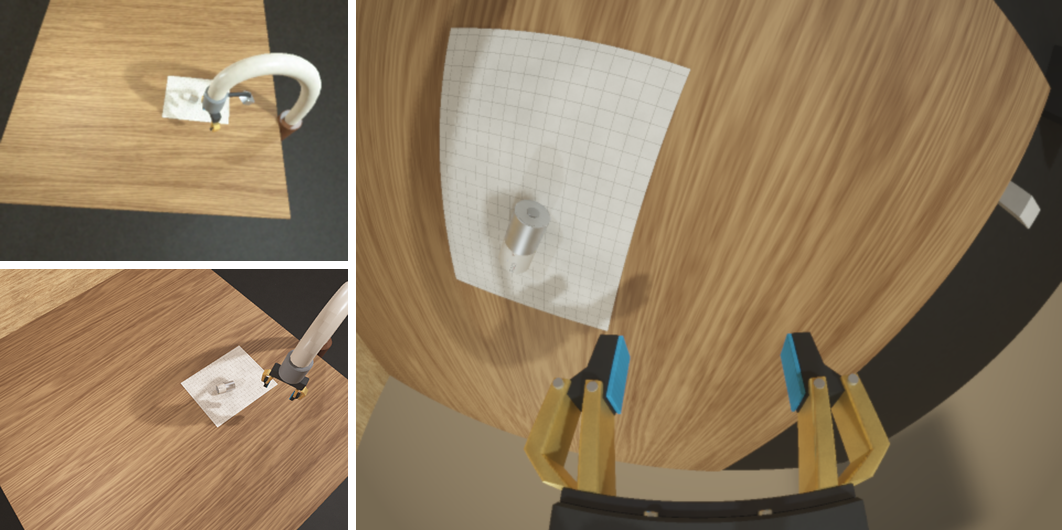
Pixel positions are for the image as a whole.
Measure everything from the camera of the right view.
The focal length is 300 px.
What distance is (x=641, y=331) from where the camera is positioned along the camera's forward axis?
0.326m

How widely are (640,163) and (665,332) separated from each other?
0.194 m

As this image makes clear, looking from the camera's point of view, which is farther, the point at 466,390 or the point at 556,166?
the point at 466,390

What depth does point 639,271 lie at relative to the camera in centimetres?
27.1

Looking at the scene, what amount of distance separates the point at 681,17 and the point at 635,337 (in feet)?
1.036

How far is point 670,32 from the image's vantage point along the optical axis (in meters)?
0.150

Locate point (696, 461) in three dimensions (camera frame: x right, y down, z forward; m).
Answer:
(-0.034, 0.529, 0.680)

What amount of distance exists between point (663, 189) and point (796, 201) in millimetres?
108

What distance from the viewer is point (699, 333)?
1.081ft

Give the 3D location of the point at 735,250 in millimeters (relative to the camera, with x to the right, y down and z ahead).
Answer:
(23, -12, 260)

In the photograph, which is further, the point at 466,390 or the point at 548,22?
the point at 466,390

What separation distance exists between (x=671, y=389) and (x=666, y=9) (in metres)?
0.442

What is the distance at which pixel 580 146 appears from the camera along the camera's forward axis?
0.195m

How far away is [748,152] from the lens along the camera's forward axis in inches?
8.10

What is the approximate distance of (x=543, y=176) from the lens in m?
0.207

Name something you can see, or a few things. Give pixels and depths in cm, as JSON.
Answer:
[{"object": "battery", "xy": [523, 235], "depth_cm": 20.3}]

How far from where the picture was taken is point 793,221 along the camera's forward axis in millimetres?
242

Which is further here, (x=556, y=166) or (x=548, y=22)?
(x=556, y=166)
